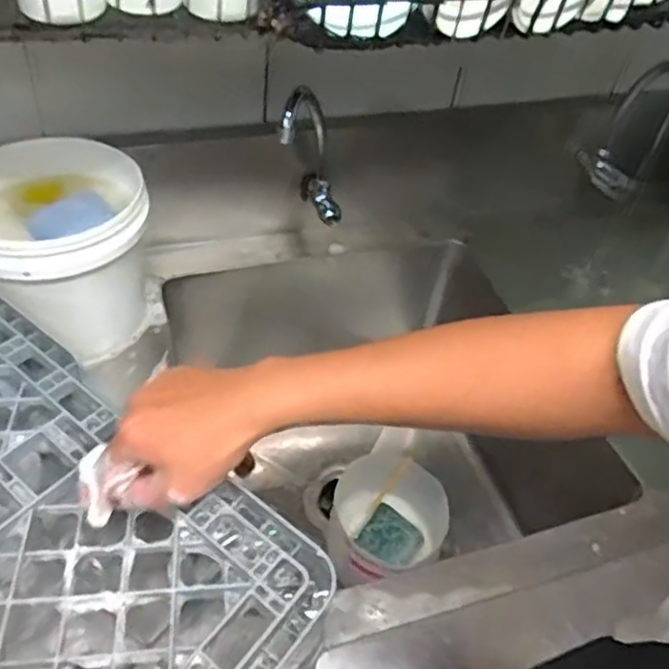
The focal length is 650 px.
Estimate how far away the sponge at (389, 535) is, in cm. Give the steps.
Endpoints: (367, 521), (416, 556)
Physical span ≈ 8.6 cm
Apparent span = √((416 − 367)² + (556 − 521)²) = 60 px
Depth = focal length × physical span / apparent span = 650 × 8.6 / 60 = 93.2 cm
